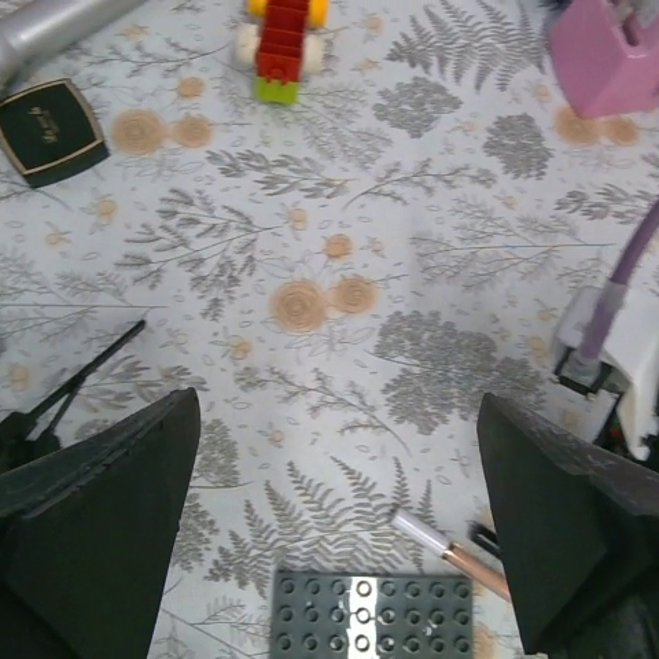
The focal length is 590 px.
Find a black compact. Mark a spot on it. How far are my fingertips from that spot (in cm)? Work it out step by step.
Where the fingertips would meet: pixel (335, 410), depth ≈ 14.9 cm
Black compact: pixel (44, 122), depth ≈ 41.5 cm
Forward = object depth - fingertip depth = 41.5 - 14.9 = 26.6 cm
Right of the fingertips ≈ -21.1 cm
Down from the fingertips ≈ -17.0 cm
Distance = √(forward² + right² + down²) = √(26.6² + (-21.1)² + (-17.0)²) = 38.0 cm
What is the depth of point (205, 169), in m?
0.444
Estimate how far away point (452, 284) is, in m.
0.446
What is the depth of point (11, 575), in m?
0.068
